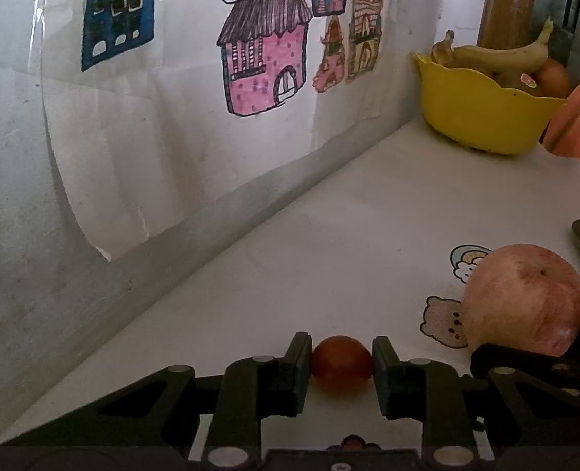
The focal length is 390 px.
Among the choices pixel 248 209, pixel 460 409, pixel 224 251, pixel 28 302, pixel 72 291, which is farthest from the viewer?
pixel 248 209

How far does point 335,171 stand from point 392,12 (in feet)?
0.617

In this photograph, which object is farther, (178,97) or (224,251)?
(224,251)

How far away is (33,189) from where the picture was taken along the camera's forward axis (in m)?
0.123

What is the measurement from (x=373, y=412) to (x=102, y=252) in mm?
127

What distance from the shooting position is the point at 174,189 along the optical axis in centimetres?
17.2

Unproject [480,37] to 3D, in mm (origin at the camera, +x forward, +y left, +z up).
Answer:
(497, -290, 322)

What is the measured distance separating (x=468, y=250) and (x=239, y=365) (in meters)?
0.212

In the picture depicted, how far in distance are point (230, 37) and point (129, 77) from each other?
0.209 feet

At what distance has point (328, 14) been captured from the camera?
0.775 ft

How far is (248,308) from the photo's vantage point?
19.6 cm

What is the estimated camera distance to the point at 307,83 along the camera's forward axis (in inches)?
9.77

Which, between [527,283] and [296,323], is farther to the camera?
[296,323]

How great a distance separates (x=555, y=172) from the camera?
1.401 feet

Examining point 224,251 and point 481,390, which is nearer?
point 481,390

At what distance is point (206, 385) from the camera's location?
0.097 metres

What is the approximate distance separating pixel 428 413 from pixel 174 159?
0.149 meters

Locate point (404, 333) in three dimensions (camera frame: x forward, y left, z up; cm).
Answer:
(18.7, -5.8, -5.0)

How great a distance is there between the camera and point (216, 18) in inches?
6.54

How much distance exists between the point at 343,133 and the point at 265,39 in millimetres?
156

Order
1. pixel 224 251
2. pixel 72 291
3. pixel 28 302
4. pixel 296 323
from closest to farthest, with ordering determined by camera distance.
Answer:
1. pixel 28 302
2. pixel 72 291
3. pixel 296 323
4. pixel 224 251

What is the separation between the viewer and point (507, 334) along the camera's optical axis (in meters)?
0.141

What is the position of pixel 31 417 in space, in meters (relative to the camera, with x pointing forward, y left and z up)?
(0.124, 0.115, -0.075)
